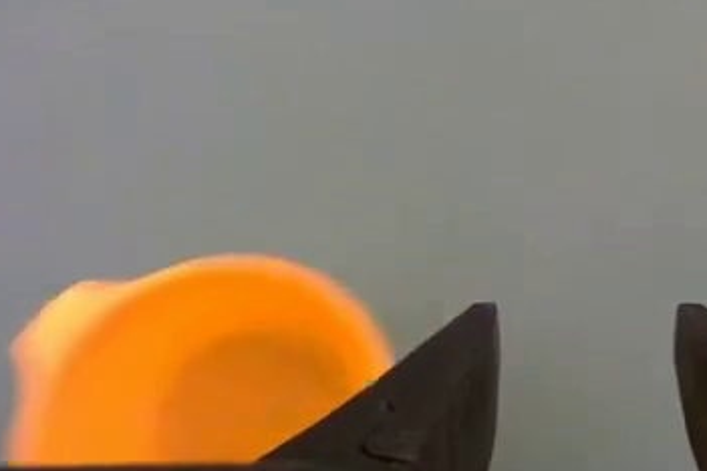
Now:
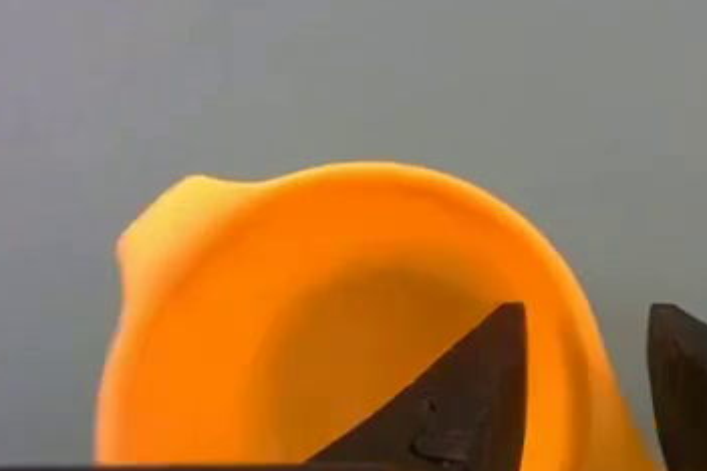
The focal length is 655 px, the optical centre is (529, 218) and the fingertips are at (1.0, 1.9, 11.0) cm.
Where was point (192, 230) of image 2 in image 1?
[77, 325]
